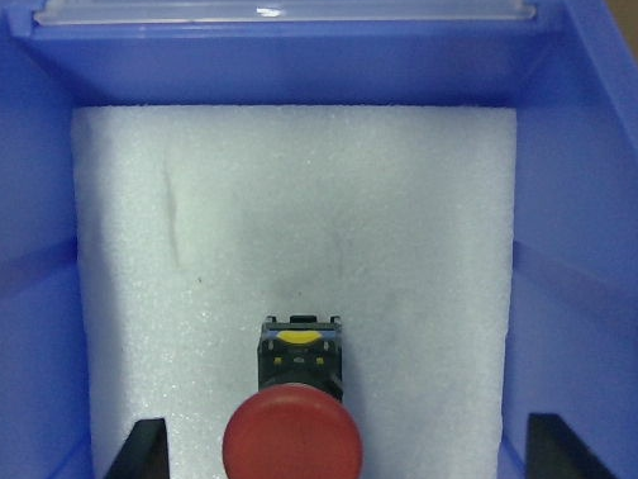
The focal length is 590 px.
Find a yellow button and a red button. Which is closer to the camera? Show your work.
Yellow button: at (300, 338), depth ≈ 19.2 cm
Red button: at (291, 441), depth ≈ 15.6 cm
Comparison: 15.6 < 19.2
Answer: red button
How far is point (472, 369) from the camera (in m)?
0.230
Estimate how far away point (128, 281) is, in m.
0.233
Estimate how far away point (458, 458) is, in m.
0.235
